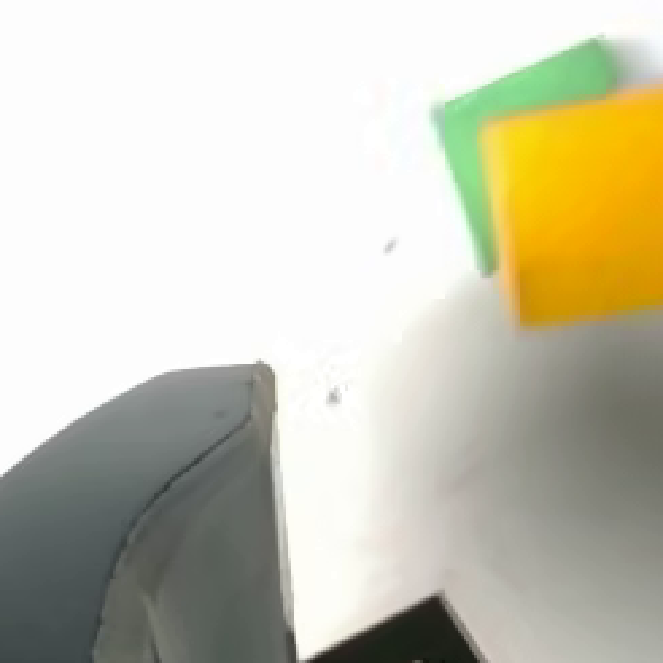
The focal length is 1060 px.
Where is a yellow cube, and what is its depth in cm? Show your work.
Position in the image: (610, 200)
Edge pixels: (595, 99), (630, 311)
Size in the image = √((630 - 595)² + (311 - 99)²) = 215 px
Actual size ≈ 4.4 cm
Distance = focal length · actual size / size in the image = 1060 · 4.4 / 215 = 21.7 cm
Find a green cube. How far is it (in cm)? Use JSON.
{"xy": [472, 136], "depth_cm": 23.3}
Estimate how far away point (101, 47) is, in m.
0.272
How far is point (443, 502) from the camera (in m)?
0.305
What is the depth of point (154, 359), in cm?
30.0
